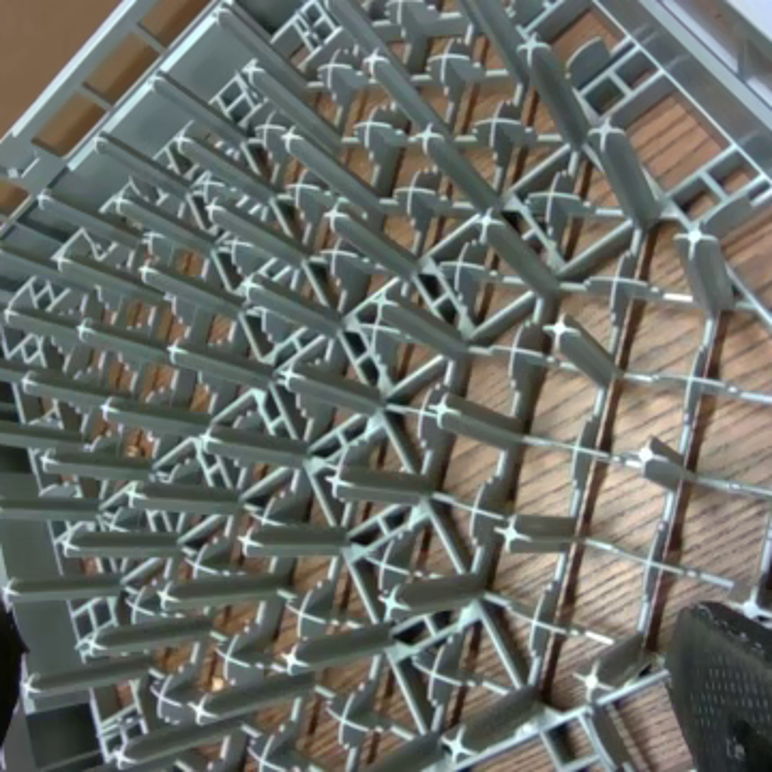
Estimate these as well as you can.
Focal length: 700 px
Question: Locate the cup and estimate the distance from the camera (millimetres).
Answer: not in this picture

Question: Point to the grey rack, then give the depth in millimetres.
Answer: (372, 365), 374 mm

